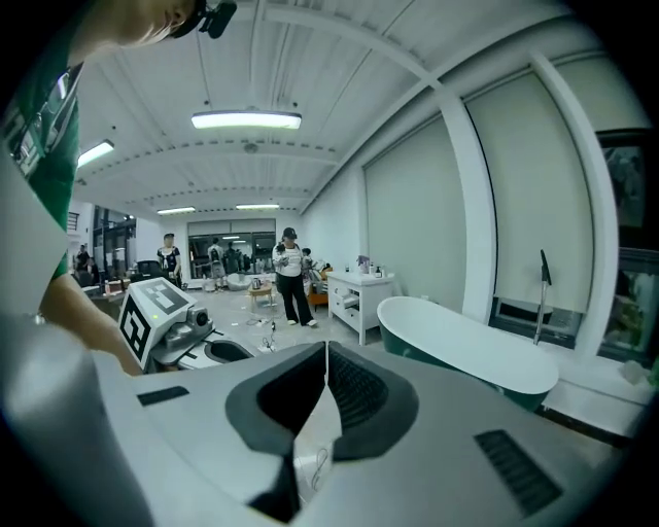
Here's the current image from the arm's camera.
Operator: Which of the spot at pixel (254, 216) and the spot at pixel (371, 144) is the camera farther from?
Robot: The spot at pixel (254, 216)
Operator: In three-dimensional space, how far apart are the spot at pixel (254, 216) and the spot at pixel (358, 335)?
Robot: 14.8 ft
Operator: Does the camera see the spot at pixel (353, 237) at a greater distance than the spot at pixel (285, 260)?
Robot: Yes
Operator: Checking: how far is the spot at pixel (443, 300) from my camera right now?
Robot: 4.5 ft
